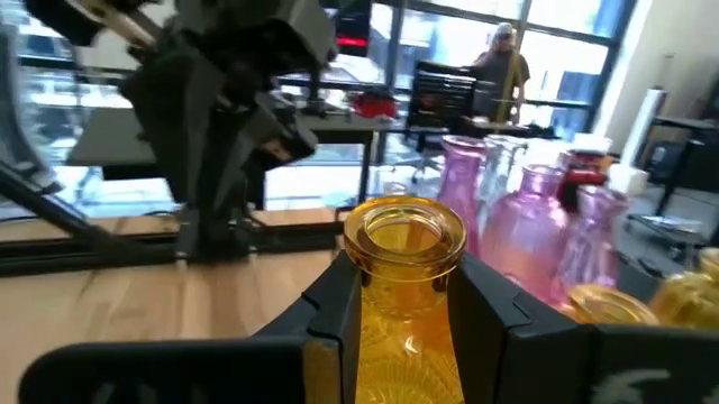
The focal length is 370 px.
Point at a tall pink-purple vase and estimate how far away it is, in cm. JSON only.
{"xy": [465, 149], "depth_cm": 24.0}
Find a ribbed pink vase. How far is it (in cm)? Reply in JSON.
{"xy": [590, 259], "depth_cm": 28.4}
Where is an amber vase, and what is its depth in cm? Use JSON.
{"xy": [406, 235], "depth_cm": 10.3}
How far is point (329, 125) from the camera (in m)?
1.044
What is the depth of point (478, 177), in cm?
25.2
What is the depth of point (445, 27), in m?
3.695
